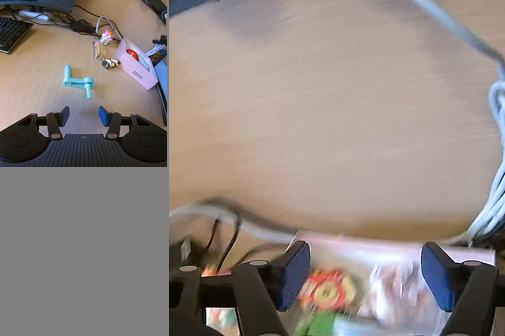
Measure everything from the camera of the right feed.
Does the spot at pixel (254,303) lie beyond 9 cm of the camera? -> No.
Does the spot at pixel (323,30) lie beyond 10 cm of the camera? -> Yes.
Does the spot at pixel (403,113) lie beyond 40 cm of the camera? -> No.
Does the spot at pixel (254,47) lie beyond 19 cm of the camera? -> Yes.
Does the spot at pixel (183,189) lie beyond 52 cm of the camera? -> No.
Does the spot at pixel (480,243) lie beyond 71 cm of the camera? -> No.
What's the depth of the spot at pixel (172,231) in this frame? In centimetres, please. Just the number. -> 38
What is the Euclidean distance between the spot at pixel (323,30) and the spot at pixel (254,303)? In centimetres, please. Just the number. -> 22
